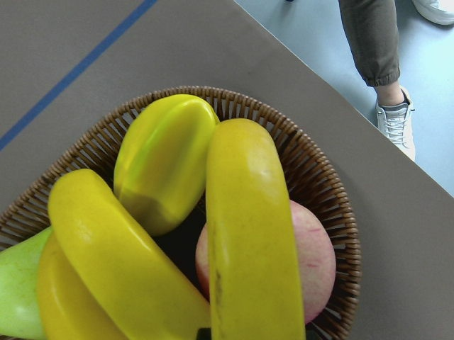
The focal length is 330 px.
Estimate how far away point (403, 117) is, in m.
1.008
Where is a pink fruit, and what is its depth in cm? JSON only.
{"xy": [314, 247], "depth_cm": 17.8}
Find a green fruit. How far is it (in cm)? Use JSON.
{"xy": [19, 260], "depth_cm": 21.9}
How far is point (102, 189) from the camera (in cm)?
19.1
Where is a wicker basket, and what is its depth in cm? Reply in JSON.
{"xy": [316, 187], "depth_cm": 23.1}
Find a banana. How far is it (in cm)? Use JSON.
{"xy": [256, 299], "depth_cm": 12.8}
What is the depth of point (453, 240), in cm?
23.8
